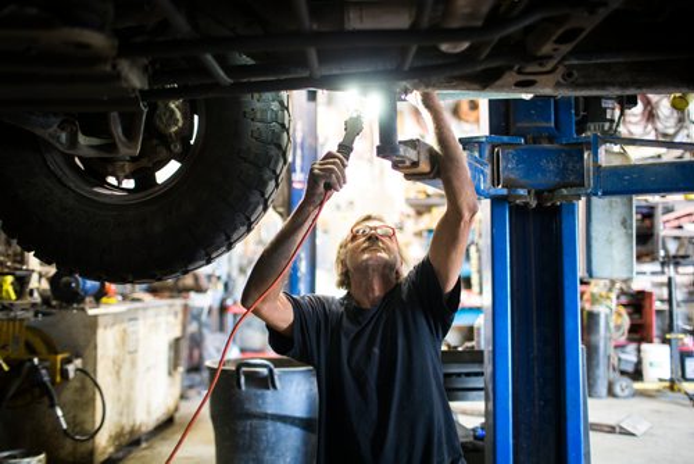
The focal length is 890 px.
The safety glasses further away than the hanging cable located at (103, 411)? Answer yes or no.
No.
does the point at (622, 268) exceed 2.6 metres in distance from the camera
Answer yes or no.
Yes.
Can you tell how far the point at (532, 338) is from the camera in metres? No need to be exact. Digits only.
3.2
